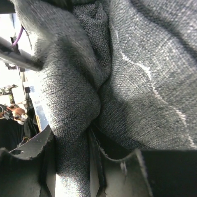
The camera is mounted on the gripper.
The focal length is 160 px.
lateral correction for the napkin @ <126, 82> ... 3.1 centimetres to the right
